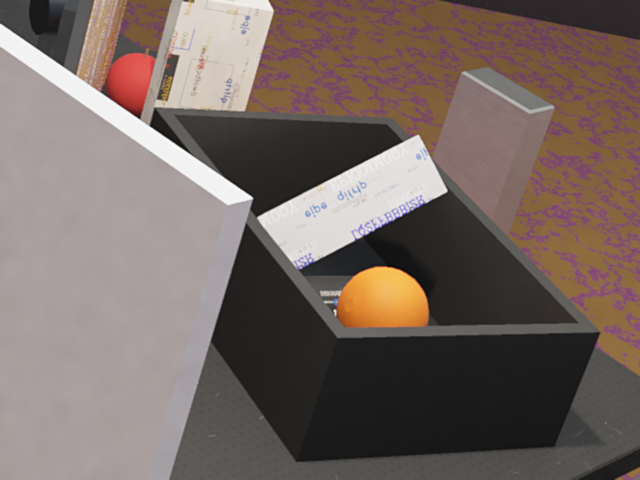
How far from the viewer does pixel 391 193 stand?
173.2 centimetres

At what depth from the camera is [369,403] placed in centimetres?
157.7

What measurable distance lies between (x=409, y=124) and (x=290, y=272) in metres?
3.000

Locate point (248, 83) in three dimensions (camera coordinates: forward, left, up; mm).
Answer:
(2004, 73, 160)

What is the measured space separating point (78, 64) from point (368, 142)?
68.7 centimetres

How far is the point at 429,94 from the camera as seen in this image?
476.9cm

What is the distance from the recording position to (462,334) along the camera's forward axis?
1584 millimetres

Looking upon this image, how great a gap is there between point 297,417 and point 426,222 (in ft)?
1.134

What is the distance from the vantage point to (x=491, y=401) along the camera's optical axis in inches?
64.61

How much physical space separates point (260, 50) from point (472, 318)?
38.4cm

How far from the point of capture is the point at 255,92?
4.483m

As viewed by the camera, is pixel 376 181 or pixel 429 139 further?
pixel 429 139

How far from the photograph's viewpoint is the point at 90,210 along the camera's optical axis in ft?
3.715

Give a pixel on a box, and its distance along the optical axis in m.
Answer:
[354, 203], 1.721 m

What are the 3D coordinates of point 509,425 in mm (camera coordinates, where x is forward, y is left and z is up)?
(1668, -161, -157)

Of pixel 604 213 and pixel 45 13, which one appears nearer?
pixel 45 13

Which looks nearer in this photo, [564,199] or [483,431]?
[483,431]

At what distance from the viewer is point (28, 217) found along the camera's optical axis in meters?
1.169
